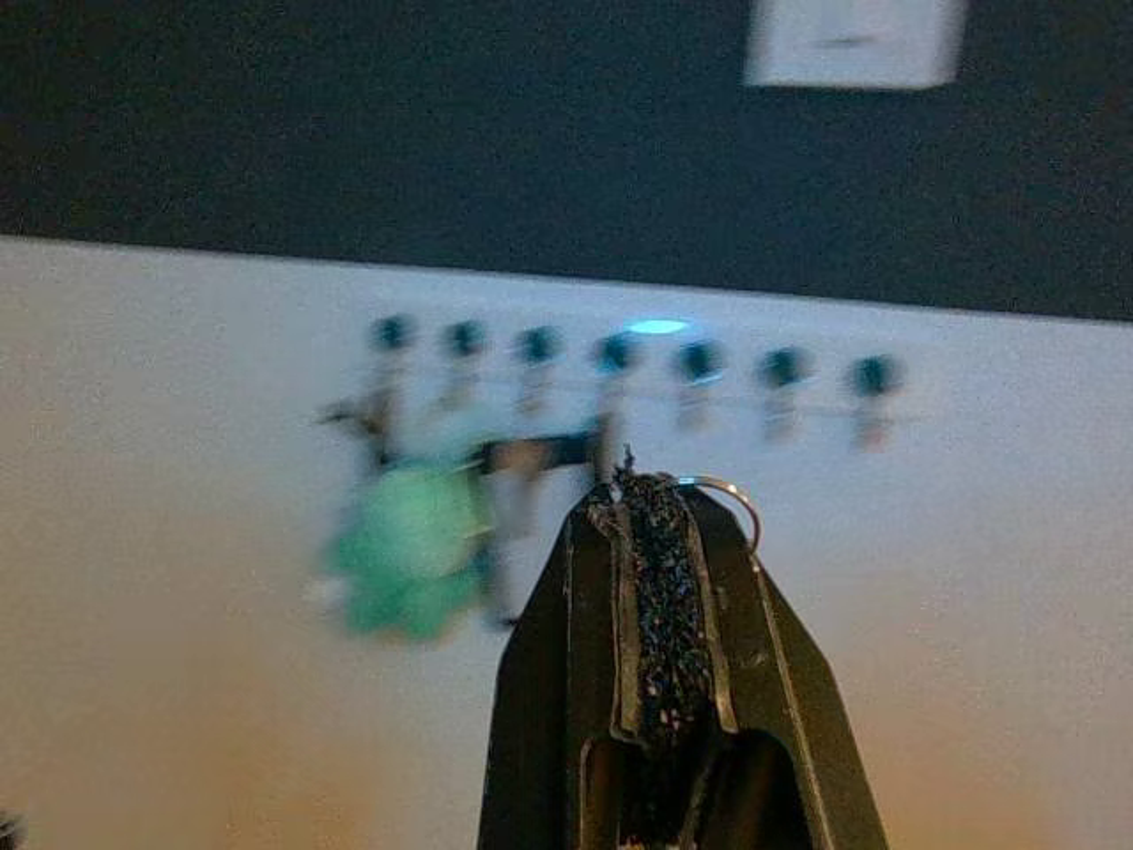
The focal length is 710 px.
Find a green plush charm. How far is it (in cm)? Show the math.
Location: (411, 544)
Edge pixels: (400, 627), (421, 464)
Apparent span = sqrt((421 - 400)**2 + (627 - 464)**2) = 164 px
Real span ~ 8.0 cm
Distance from the camera = focal length * real span / apparent span = 710 * 8.0 / 164 = 34.6 cm
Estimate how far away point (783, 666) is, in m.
0.072
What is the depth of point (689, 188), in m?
0.329
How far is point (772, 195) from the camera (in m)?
0.322
